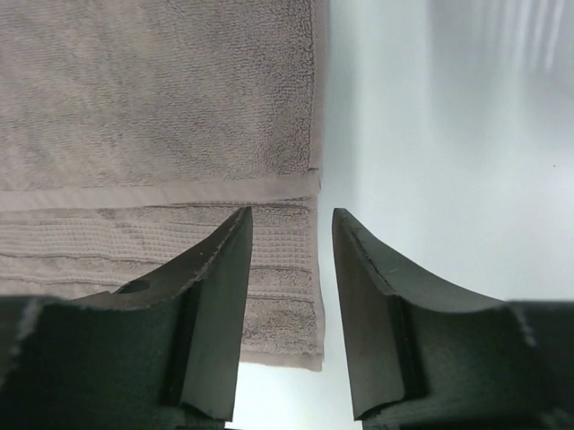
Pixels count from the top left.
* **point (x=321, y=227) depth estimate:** 21.6 centimeters
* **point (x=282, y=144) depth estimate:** 19.5 centimeters
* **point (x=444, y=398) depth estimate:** 5.0 centimeters
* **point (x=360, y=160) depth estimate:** 20.5 centimeters
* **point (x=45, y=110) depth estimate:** 20.8 centimeters
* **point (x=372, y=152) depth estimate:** 20.2 centimeters
